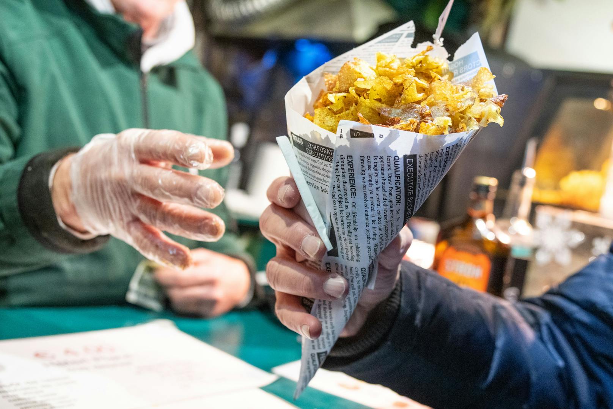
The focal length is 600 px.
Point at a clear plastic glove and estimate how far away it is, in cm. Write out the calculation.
Position in the image: (145, 190)
Edge pixels: (54, 184), (223, 196)
Apparent size = √((223 − 54)² + (196 − 184)²) = 169 px
Physical size ≈ 16.8 cm
Distance = focal length × physical size ÷ apparent size = 600 × 16.8 ÷ 169 = 59.6 cm
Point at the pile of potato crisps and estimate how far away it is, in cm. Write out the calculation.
Position in the image: (407, 96)
Edge pixels: (319, 94), (505, 100)
Apparent size = √((505 − 319)² + (100 − 94)²) = 186 px
Physical size ≈ 14.0 cm
Distance = focal length × physical size ÷ apparent size = 600 × 14.0 ÷ 186 = 45.2 cm
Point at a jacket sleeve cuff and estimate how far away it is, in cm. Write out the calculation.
Position in the image: (45, 210)
Edge pixels: (29, 161), (68, 253)
Apparent size = √((68 − 29)² + (253 − 161)²) = 100 px
Physical size ≈ 10.6 cm
Distance = focal length × physical size ÷ apparent size = 600 × 10.6 ÷ 100 = 63.6 cm
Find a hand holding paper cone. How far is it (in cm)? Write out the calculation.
Position in the image: (375, 157)
Edge pixels: (295, 396), (427, 43)
Apparent size = √((427 − 295)² + (396 − 43)²) = 377 px
Physical size ≈ 28.7 cm
Distance = focal length × physical size ÷ apparent size = 600 × 28.7 ÷ 377 = 45.7 cm
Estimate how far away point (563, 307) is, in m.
0.66
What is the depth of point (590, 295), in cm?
65.0
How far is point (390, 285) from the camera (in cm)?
56.6
